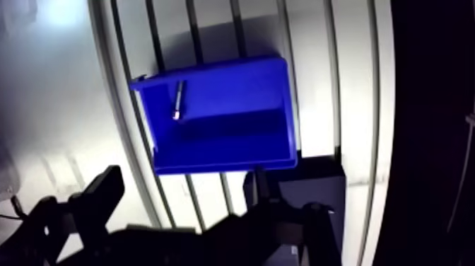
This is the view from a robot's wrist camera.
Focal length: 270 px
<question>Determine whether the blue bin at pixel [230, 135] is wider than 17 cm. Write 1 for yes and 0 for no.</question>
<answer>0</answer>
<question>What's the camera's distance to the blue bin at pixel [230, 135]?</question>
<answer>12.4 in</answer>
